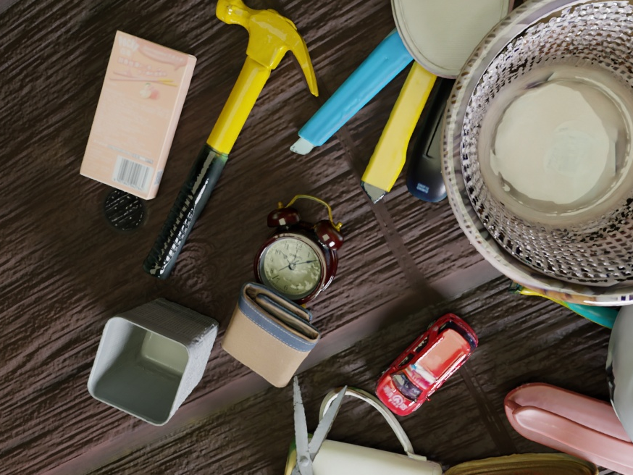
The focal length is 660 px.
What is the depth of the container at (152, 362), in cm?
68.9
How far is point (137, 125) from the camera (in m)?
0.69
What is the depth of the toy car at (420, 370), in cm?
67.3
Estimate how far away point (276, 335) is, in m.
0.66
